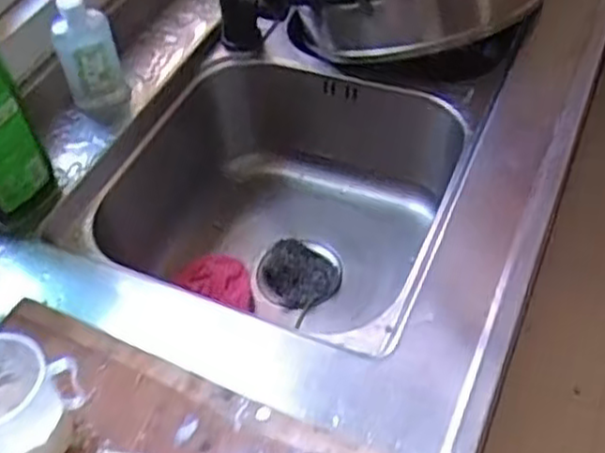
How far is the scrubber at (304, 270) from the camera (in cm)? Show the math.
Opposite edges: (263, 255), (332, 296)
Actual size ≈ 10.3 cm
Size in pixels = √((332 - 263)² + (296 - 255)²) = 80 px
Focal length ≈ 740 px
Depth = focal length × actual size / size in pixels = 740 × 10.3 / 80 = 95.3 cm
